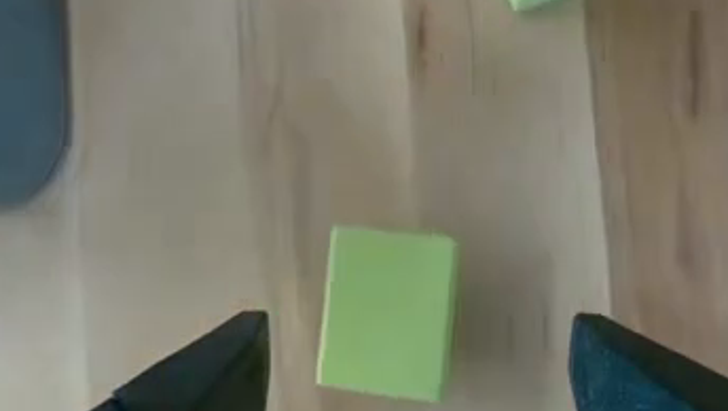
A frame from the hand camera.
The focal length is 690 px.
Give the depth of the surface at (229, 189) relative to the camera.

The surface at (229, 189) is at a depth of 18.0 cm.

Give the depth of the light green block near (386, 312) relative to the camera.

The light green block near (386, 312) is at a depth of 14.7 cm.

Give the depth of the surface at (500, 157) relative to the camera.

The surface at (500, 157) is at a depth of 17.0 cm.

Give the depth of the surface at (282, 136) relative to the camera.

The surface at (282, 136) is at a depth of 17.9 cm.

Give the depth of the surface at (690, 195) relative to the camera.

The surface at (690, 195) is at a depth of 16.2 cm.

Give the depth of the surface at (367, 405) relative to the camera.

The surface at (367, 405) is at a depth of 16.9 cm.

